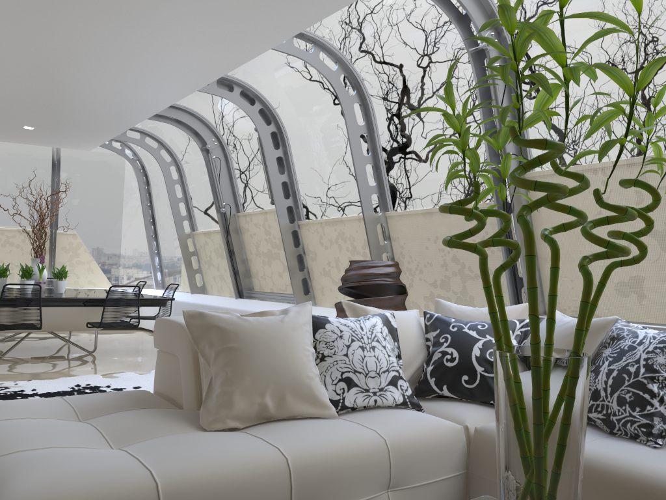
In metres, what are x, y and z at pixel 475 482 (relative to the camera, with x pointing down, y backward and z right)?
(1.00, -2.48, 0.61)

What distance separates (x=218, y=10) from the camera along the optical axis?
13.1ft

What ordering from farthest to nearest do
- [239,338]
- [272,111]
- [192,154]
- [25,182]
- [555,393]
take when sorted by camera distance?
[25,182] > [192,154] > [272,111] > [239,338] > [555,393]

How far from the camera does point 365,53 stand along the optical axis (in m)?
5.21

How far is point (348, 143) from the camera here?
5.98m

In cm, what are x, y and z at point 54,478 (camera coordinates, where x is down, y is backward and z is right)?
(65, -164, -79)

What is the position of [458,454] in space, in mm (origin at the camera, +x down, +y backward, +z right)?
(874, -2472, 537)

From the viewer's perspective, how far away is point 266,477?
191 centimetres

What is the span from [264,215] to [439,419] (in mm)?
5273

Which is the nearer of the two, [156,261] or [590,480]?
[590,480]

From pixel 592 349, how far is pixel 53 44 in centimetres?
457

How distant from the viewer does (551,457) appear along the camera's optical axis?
116 centimetres

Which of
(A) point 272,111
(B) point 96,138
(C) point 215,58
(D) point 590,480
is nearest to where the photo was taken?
(D) point 590,480

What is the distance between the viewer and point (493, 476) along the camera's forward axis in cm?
240

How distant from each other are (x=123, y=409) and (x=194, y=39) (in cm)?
307

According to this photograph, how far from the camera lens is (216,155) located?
25.9 feet

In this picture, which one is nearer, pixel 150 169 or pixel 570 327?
pixel 570 327

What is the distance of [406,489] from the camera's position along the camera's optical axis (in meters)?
2.28

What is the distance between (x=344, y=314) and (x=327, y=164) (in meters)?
2.25

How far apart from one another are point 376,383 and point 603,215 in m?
2.31

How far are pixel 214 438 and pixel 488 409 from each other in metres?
1.36

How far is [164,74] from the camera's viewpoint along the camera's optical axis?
5.34 meters

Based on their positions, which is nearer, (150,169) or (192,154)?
(192,154)
